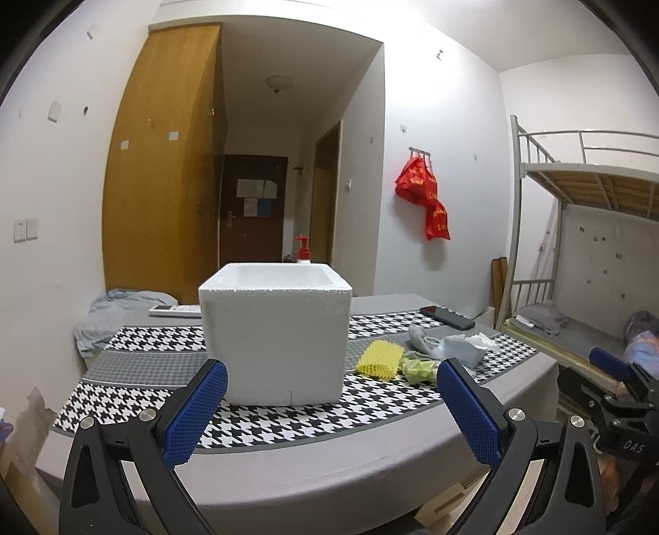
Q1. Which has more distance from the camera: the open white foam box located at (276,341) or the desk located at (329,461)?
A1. open white foam box

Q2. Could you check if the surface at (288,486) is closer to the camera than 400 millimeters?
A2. Yes.

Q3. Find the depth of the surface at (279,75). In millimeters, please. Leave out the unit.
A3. 1910

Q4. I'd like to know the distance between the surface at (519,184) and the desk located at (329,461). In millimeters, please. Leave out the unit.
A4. 1706

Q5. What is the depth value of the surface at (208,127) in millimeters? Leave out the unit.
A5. 1713

